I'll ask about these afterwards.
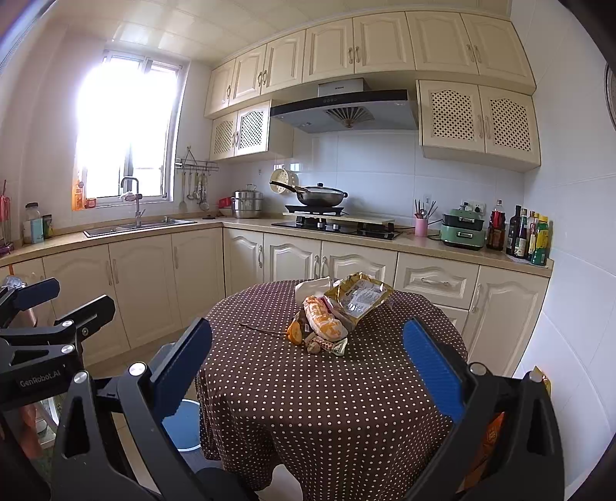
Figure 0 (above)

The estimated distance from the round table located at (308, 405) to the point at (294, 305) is 32.0 cm.
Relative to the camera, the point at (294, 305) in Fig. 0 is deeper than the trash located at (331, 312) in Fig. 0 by 11.2 cm.
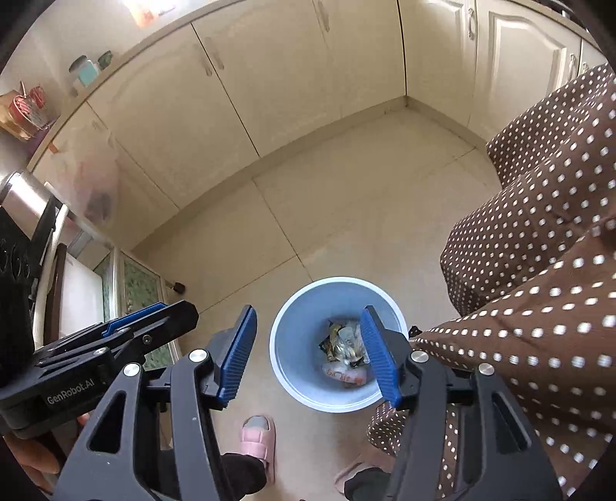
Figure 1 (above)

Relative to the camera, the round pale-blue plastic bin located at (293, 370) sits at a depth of 43.3 cm.
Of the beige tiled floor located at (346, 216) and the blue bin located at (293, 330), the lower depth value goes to the blue bin.
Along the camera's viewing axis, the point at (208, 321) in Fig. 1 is 76.4 cm out.
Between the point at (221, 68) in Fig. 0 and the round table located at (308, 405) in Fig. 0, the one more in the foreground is the round table located at (308, 405) in Fig. 0.
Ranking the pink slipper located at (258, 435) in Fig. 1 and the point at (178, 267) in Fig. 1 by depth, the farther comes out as the point at (178, 267) in Fig. 1.
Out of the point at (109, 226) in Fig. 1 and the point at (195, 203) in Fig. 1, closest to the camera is the point at (109, 226) in Fig. 1.
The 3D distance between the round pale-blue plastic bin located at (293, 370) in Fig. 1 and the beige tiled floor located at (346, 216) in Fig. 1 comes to 55.7 cm.
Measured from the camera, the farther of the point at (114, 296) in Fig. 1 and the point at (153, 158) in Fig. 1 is the point at (153, 158) in Fig. 1.
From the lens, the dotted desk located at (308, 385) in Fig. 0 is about 30.4 cm away.
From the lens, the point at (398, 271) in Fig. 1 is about 68.1 cm away.
